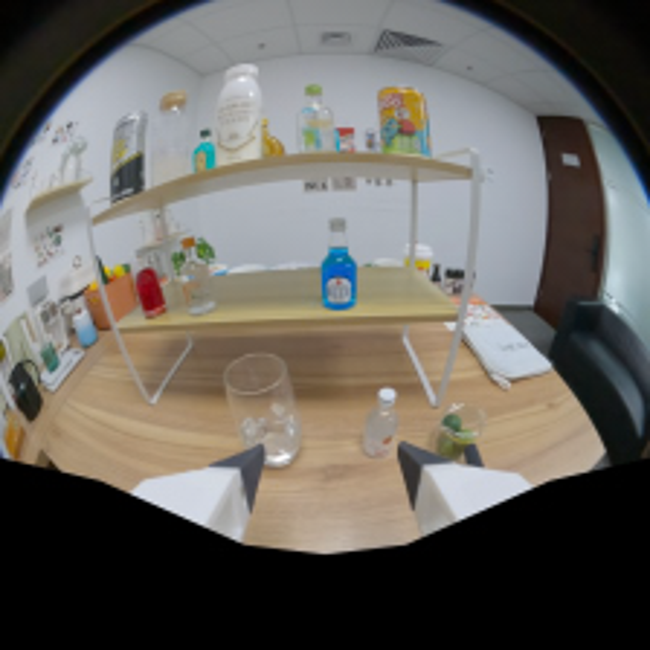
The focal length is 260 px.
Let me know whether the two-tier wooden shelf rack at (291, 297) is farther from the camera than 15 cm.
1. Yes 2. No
1

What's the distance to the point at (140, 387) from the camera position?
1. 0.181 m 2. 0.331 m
2

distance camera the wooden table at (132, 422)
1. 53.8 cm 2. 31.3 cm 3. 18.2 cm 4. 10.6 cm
2

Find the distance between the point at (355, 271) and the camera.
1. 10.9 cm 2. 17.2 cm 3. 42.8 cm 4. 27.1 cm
4

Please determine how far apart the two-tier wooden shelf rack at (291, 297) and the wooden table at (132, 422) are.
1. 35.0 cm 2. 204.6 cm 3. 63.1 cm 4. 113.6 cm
1

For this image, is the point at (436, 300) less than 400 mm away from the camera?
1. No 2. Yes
2

